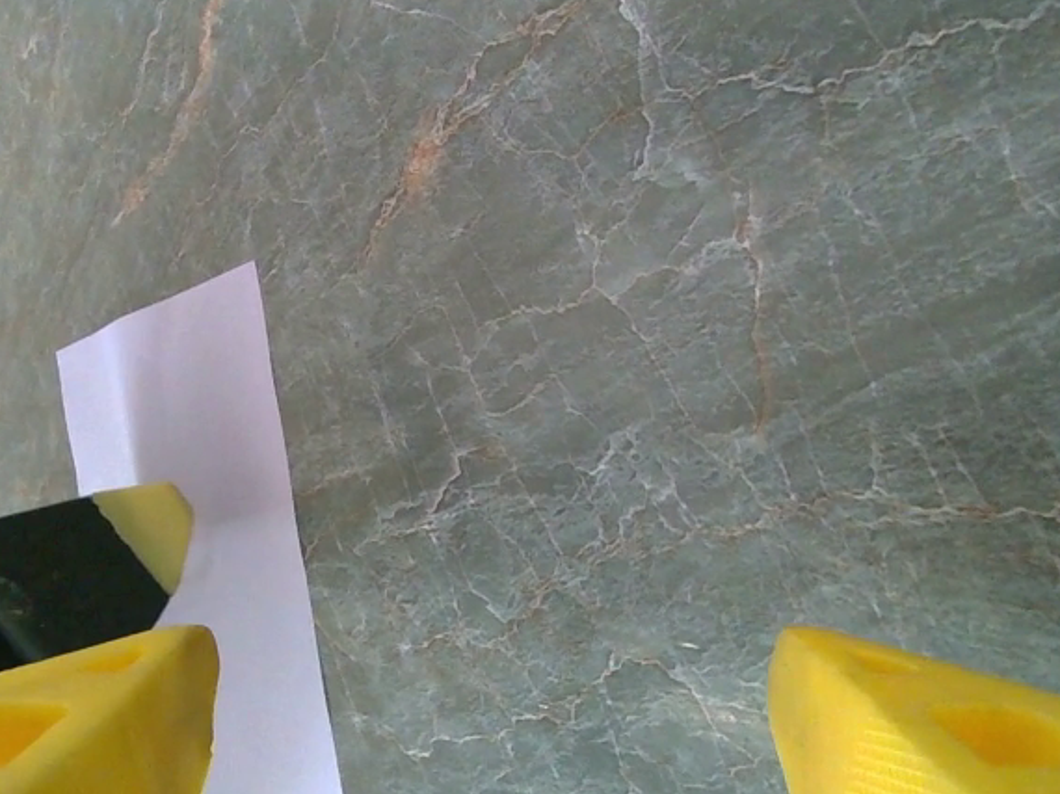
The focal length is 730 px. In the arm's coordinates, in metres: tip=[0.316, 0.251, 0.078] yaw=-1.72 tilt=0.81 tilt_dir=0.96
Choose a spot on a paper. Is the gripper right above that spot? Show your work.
Paper: pixel (170, 391)
Spot straight below the gripper: (713, 547)
Offset right in the picture ≈ -0.221 m
Offset up in the picture ≈ 0.012 m
Picture right, in the arm's axes = (cos(yaw), sin(yaw)) = (cos(-1.72), sin(-1.72)) = (-0.149, -0.989)
Picture up, in the arm's axes = (-sin(yaw), cos(yaw)) = (0.989, -0.149)
Move = offset right × picture right + offset up × picture up = -0.221 × (-0.149, -0.989) + 0.012 × (0.989, -0.149) = (0.045, 0.217) m
Goal = tip + move = (0.316, 0.251) + (0.045, 0.217) = (0.361, 0.468) m
Distance to move = √(0.045² + 0.217²) = 0.222 m
Lined up (within 0.02 m)? 0.222 ≥ 0.02, so no
